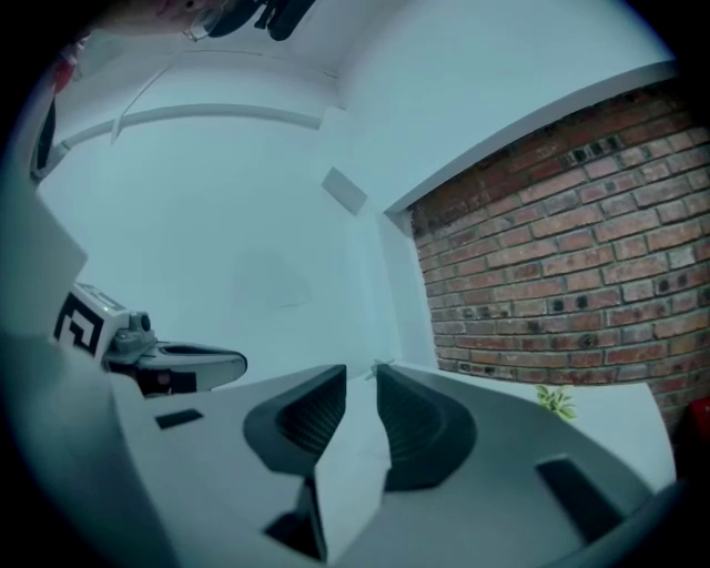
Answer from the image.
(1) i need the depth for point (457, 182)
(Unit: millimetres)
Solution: 550 mm
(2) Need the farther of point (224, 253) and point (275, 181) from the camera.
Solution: point (275, 181)
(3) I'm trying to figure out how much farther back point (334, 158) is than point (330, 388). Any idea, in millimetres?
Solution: 577 mm
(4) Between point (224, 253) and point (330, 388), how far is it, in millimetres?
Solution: 643 mm
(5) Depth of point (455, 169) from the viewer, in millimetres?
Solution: 469 mm
